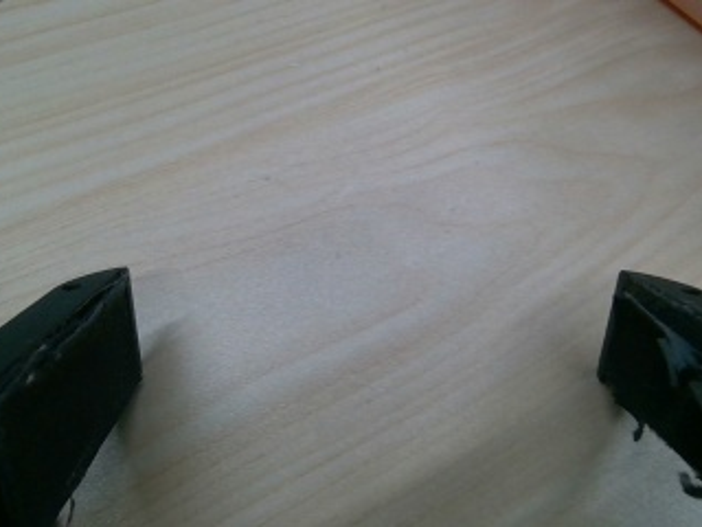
**How far is point 534,369 from where the picture was taken (cm)?**
around 12.7 cm

**How far is point 575,435 from me, looking through this camera (cm)?**
around 12.0 cm

**How distant is point 575,435 from point 393,124 (cm)?**
around 10.6 cm

**How far away from the viewer does point 55,203 sit (cm)?**
around 13.8 cm

**What depth does the camera see point 393,124 at (cm)?**
around 16.0 cm

**How far are point 534,369 and point 55,203 from each other (cm)?**
around 14.4 cm

